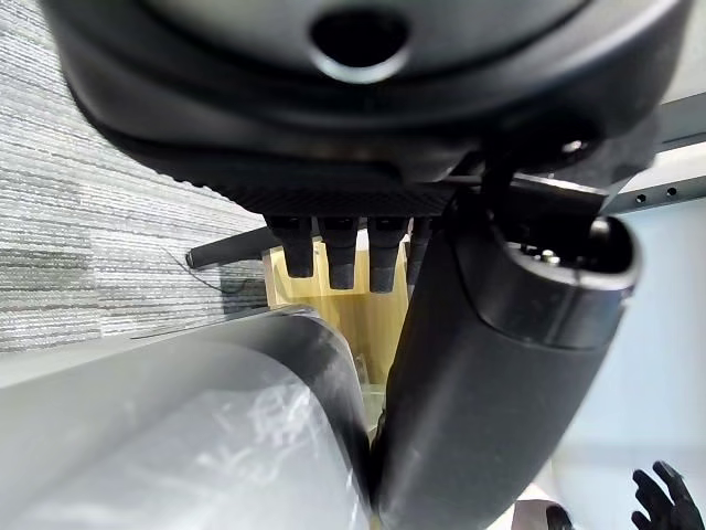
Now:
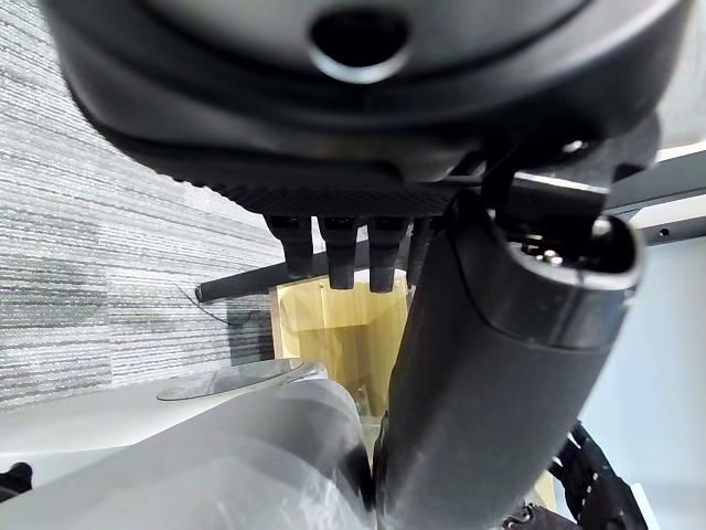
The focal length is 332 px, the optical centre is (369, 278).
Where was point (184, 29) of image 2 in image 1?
on the gripper
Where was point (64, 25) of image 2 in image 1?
on the gripper
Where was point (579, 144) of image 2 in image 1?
on the gripper
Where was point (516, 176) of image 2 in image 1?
on the gripper
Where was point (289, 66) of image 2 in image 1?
on the gripper
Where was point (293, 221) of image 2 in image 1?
on the gripper
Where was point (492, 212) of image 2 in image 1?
on the gripper
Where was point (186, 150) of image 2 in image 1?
on the gripper
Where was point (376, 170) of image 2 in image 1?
on the gripper
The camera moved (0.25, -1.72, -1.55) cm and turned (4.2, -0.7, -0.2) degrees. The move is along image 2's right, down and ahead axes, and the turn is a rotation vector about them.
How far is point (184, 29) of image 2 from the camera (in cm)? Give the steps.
Match in image 1: it moves with the camera, so can't triangulate
Depth ≈ 3.8 cm
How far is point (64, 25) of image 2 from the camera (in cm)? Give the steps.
Match in image 1: it moves with the camera, so can't triangulate
Depth ≈ 3.9 cm
